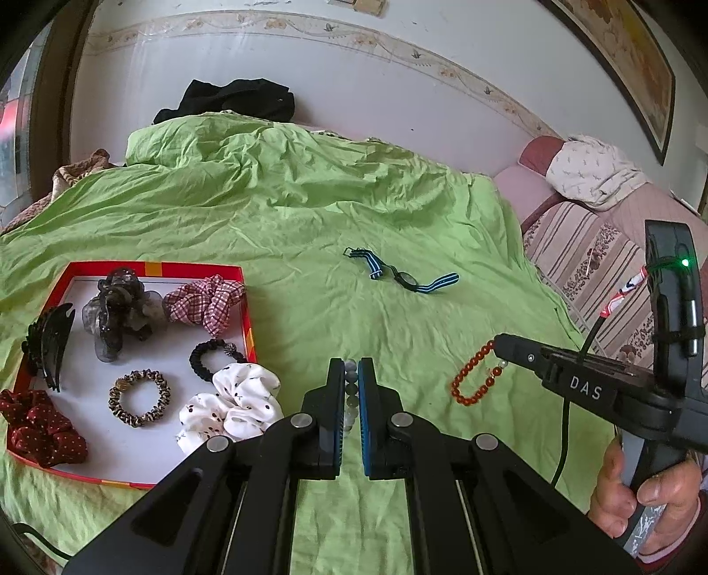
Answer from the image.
Q: When you look at this picture and think about how far things are from the camera, which would you say is nearer, the filled red tray @ column 244, row 310 or the spot at pixel column 417, row 114?
A: the filled red tray @ column 244, row 310
Q: dist the spot at pixel column 306, row 196 to the filled red tray @ column 244, row 310?
A: roughly 37.6 cm
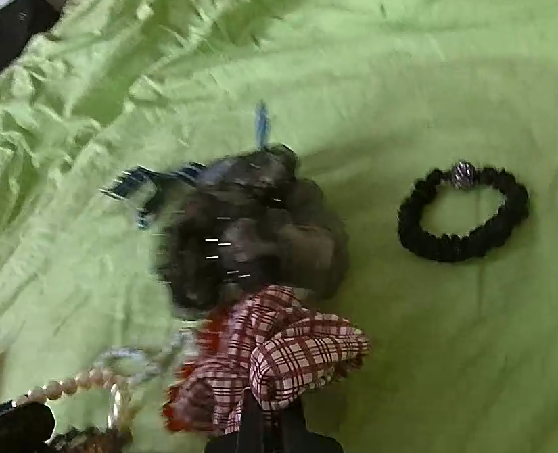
Q: When you look at this picture and think about how far things are from the camera, which would you say is nearer, the plaid scrunchie @ column 291, row 360 or the grey sheer scrunchie @ column 251, row 239?
A: the plaid scrunchie
Q: dist the grey sheer scrunchie @ column 251, row 239 to the spot at pixel column 187, row 139?
A: roughly 22.9 cm
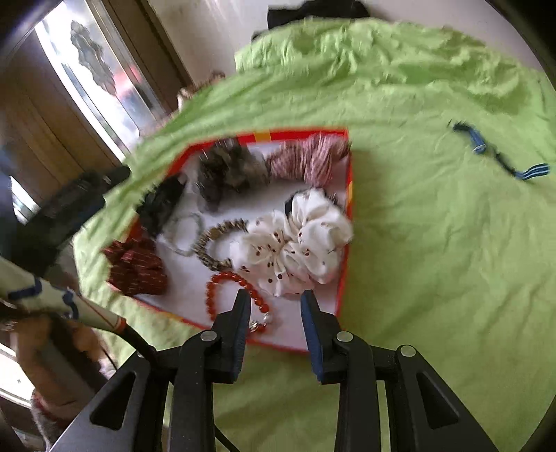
Q: When you look at this picture and think about how far things are from the camera, which would you say is nearer, the spot at pixel column 293, row 359 or the green sheet @ column 434, row 243?
A: the spot at pixel column 293, row 359
Q: dist the white spotted scrunchie @ column 295, row 243 to the green sheet @ column 434, row 243?
A: roughly 13.6 cm
